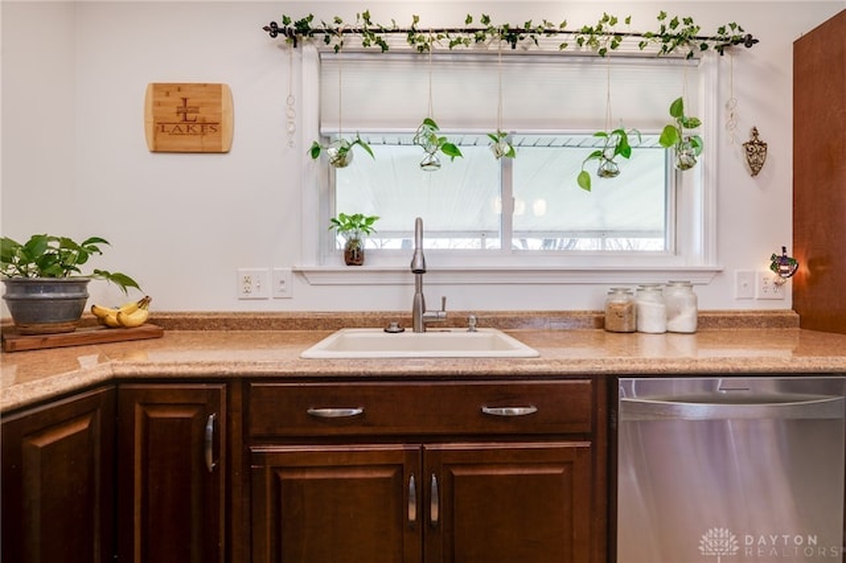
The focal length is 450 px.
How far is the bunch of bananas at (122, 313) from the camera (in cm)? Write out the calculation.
Endpoints: (90, 311), (151, 301)
Real size: about 20.8 cm
Size in the image = sqrt((151 - 90)^2 + (311 - 301)^2) = 62 px
Distance = focal length * real size / size in the image = 450 * 20.8 / 62 = 151.0 cm
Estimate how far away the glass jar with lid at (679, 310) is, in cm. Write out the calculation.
Endpoints: (680, 281), (682, 333)
Real size: about 19.2 cm
Size in the image = sqrt((682 - 680)^2 + (333 - 281)^2) = 52 px
Distance = focal length * real size / size in the image = 450 * 19.2 / 52 = 166.2 cm
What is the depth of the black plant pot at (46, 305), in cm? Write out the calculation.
Endpoints: (2, 298), (89, 297)
Real size: about 25.4 cm
Size in the image = sqrt((89 - 2)^2 + (298 - 297)^2) = 87 px
Distance = focal length * real size / size in the image = 450 * 25.4 / 87 = 131.4 cm
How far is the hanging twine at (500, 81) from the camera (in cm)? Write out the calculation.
Endpoints: (500, 40), (499, 133)
Real size: about 37.1 cm
Size in the image = sqrt((500 - 499)^2 + (133 - 40)^2) = 93 px
Distance = focal length * real size / size in the image = 450 * 37.1 / 93 = 179.5 cm
